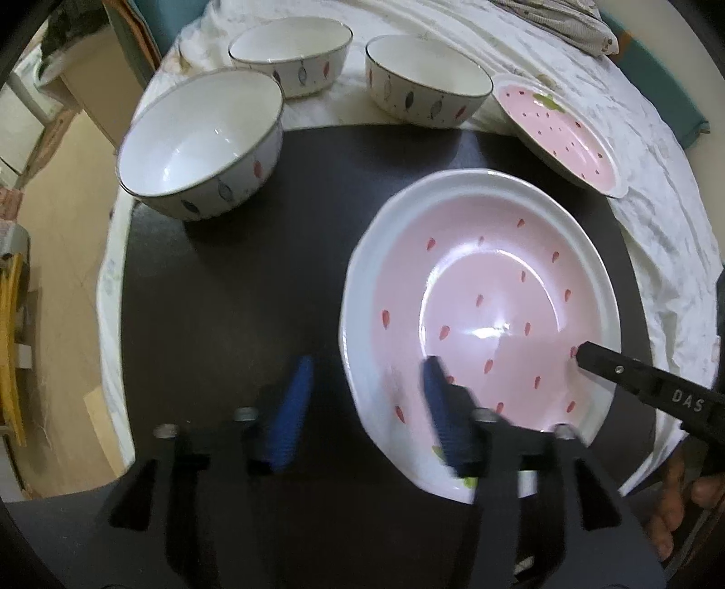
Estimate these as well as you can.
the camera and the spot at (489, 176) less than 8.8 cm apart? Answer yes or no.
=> No
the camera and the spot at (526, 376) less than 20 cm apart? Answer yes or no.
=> Yes
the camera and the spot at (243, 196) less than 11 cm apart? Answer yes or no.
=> No
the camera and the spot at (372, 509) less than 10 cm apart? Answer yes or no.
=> No
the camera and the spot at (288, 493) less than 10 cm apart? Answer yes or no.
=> No
